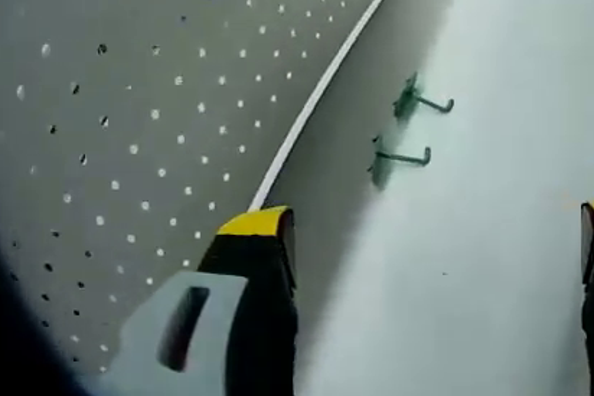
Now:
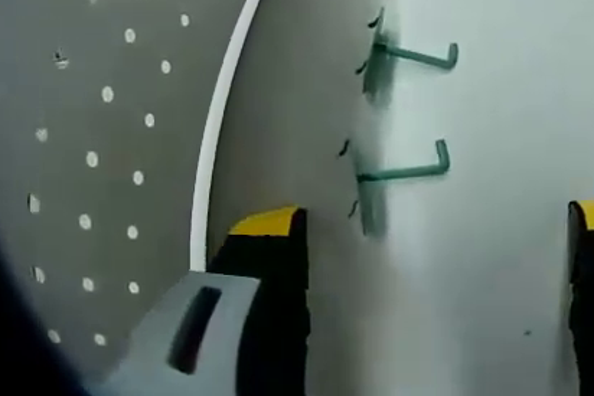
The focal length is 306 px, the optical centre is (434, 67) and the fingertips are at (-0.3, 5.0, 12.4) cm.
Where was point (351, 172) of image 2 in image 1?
[376, 152]
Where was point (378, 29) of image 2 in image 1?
[412, 84]
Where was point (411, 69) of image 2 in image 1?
[424, 109]
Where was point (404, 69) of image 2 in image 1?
[420, 109]
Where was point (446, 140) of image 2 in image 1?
[431, 148]
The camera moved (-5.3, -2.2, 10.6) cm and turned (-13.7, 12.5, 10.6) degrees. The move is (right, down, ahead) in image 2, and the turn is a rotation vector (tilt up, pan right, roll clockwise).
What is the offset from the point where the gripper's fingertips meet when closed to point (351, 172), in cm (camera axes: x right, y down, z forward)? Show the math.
In image 1: (376, 152)
Lens distortion: small
Corrected for the turn = (376, 152) rotated by (13.7, -12.5, -10.6) degrees = (318, 95)
Shift in y = 95 - 172 = -77 px
Pixels from centre = 95 - 67 = 28 px
Depth = (focal length · move down - pixels from centre · move ahead) / shift = (306 · (-2.2) - 28 · 10.6) / (-77) = (-673.2 - 296.8) / (-77) = -970 / (-77) = 12.6 cm
Right of the camera ≈ -3.7 cm
Down from the camera ≈ 4.6 cm
From the fingertips = (right, down, depth) - fingertips = (-3.7, 4.6, 12.6) - (-0.3, 5.0, 12.4) = (-3.4, -0.4, 0.2) cm
Would closing now pinch that exact spot? maybe
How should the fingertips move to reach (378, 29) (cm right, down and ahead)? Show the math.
In image 1: (412, 84)
Lens distortion: small
Corrected for the turn = (412, 84) rotated by (13.7, -12.5, -10.6) degrees = (339, 20)
Shift in x = 339 - 378 = -39 px
Pixels from centre = 339 - 434 = -95 px
Depth = (focal length · move right - pixels from centre · move ahead) / shift = (306 · (-5.3) - (-95) · 10.6) / (-39) = (-1621.8 - (-1007)) / (-39) = -614.8 / (-39) = 15.8 cm
Right of the camera = (x - centre x) · depth / focal length = (378 - 434) · 15.8 / 306 = -2.9 cm
Down from the camera = (y - centre y) · depth / focal length = (29 - 67) · 15.8 / 306 = -2.0 cm
From the fingertips = (right, down, depth) - fingertips = (-2.9, -2.0, 15.8) - (-0.3, 5.0, 12.4) = (-2.6, -7.0, 3.4) cm
Would closing now pinch that exact spot? no
